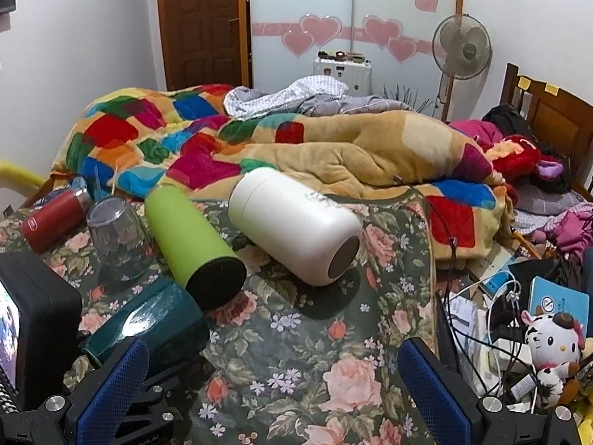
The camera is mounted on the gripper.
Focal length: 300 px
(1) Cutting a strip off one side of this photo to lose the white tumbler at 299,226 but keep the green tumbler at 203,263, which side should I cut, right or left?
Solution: Right.
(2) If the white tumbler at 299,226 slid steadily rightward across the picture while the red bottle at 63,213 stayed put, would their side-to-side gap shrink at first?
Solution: No.
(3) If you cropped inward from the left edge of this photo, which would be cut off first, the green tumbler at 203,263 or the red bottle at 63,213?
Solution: The red bottle.
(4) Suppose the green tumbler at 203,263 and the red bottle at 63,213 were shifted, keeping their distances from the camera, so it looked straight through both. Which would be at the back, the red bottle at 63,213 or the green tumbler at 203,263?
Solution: The red bottle.
